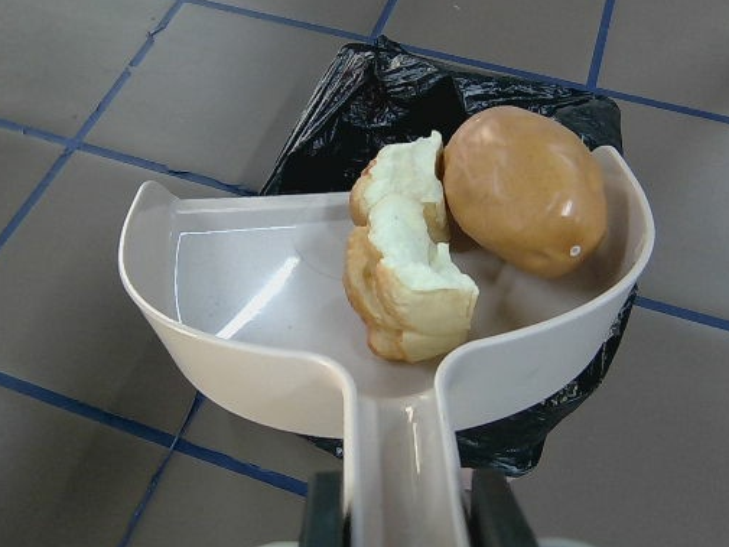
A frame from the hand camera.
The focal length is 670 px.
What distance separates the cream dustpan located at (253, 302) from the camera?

Maybe 31.3 cm.

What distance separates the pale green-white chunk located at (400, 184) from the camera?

Maybe 31.0 cm.

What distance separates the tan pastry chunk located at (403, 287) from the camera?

Maybe 27.0 cm.

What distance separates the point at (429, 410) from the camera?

Maybe 18.6 cm.

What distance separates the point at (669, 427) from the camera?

Maybe 50.0 cm.

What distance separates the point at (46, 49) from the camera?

Maybe 72.5 cm.

